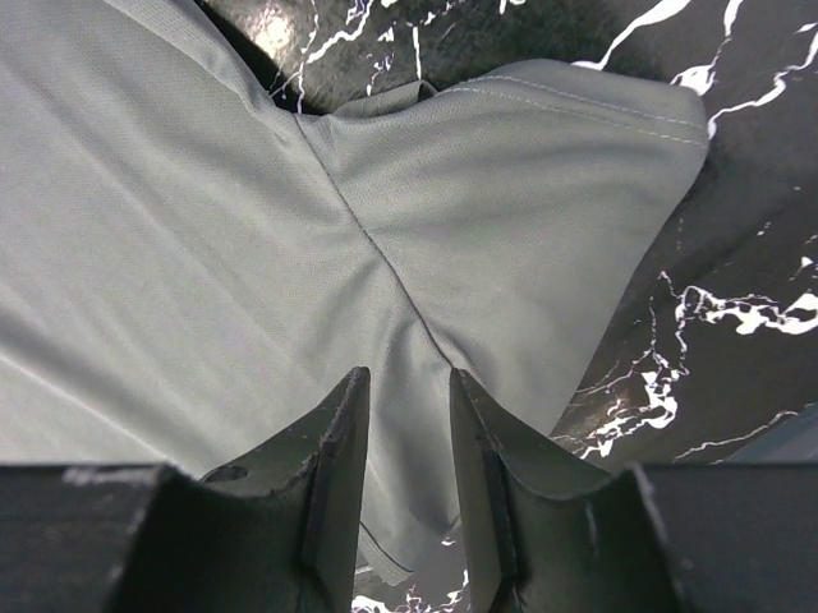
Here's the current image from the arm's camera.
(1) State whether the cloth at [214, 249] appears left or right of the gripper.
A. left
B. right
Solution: A
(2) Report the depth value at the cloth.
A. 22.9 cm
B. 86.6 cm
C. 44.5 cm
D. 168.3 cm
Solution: A
